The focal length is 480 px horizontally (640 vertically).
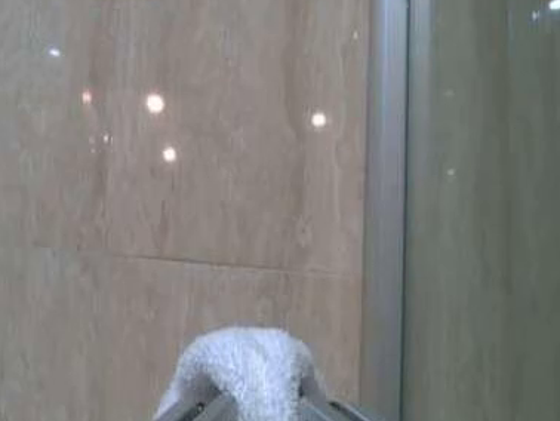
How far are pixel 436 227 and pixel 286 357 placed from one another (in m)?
0.320

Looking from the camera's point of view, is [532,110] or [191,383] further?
[532,110]

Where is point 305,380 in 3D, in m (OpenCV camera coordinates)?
(0.009, 0.048, 0.181)

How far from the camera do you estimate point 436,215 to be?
1.534ft

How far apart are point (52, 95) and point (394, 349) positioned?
1.218ft

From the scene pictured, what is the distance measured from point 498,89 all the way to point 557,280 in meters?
0.164

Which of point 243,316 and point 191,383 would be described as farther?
point 243,316

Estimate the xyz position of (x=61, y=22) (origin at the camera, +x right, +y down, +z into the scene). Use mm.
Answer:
(-218, -140, 466)

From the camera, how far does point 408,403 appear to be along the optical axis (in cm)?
43.7

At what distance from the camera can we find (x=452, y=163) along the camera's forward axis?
1.583 ft

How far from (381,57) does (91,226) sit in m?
0.307

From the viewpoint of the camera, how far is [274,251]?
470 mm

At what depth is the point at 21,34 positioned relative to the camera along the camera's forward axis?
0.459 metres

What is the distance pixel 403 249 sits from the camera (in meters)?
0.452

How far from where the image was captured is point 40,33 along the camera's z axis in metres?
0.462

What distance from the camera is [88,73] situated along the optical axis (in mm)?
464
